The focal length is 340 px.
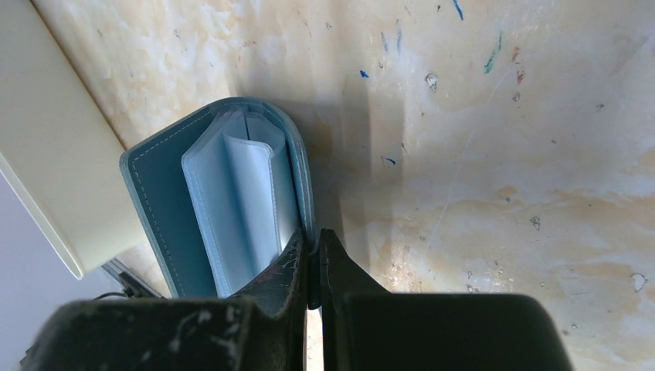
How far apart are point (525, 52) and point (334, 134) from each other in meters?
0.076

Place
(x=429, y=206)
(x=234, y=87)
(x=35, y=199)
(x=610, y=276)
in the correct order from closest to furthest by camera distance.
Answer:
(x=610, y=276), (x=429, y=206), (x=234, y=87), (x=35, y=199)

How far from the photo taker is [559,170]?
9.6 cm

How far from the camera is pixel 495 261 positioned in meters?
0.122

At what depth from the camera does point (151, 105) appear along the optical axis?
24.0 centimetres

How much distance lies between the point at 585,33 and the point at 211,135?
120 millimetres

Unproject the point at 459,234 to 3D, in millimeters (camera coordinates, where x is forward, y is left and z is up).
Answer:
(127, -50, -18)

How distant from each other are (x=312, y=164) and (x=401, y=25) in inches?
2.94

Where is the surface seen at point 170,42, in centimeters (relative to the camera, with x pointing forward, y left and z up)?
(19.1, 9.1, 8.4)

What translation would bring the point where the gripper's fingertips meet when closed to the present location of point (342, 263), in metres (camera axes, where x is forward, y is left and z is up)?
(-0.049, -0.008, -0.002)

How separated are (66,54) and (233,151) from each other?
0.288 metres

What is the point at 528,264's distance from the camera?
0.376ft

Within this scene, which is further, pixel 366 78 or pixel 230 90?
pixel 230 90

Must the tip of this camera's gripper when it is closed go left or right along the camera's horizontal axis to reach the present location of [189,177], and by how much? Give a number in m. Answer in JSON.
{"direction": "left", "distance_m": 0.046}

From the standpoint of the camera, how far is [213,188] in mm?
127

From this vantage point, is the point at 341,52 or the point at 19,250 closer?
the point at 341,52

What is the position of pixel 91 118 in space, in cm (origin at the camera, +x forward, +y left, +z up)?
(29.9, 21.4, 6.2)

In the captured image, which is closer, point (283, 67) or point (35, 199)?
point (283, 67)

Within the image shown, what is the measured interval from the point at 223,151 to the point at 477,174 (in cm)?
9.3

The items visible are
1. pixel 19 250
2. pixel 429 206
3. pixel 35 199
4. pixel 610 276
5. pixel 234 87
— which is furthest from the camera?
pixel 19 250

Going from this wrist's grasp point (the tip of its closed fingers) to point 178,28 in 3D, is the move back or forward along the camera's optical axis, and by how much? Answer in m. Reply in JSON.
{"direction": "forward", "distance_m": 0.032}

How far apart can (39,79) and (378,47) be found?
1.027 feet

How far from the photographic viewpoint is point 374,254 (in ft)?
0.530

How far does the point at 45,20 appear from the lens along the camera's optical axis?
0.972 ft

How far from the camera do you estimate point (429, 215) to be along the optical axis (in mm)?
132

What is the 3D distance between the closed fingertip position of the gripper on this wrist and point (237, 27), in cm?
10.1

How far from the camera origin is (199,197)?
0.123 m
